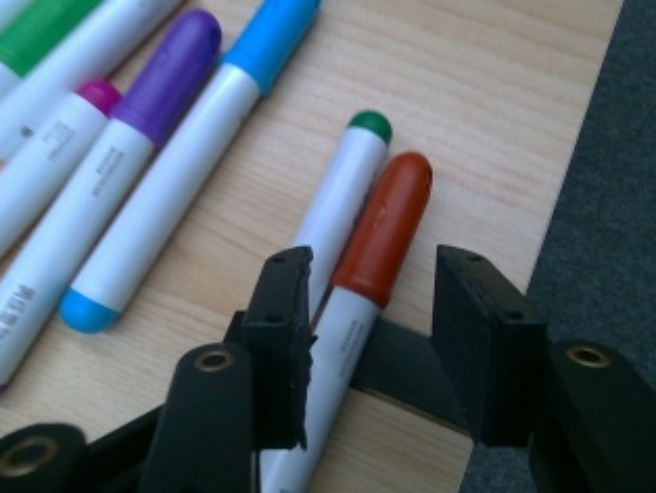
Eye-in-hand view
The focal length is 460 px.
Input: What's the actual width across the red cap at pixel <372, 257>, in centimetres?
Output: I'd put it at 1.7cm.
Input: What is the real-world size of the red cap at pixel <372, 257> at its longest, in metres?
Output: I'd say 0.047m.
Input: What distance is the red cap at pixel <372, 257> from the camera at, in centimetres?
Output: Somewhere near 13.1cm.
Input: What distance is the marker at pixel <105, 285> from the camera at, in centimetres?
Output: Approximately 12.6cm.
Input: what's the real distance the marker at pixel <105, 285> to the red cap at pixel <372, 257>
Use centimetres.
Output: roughly 7.5cm
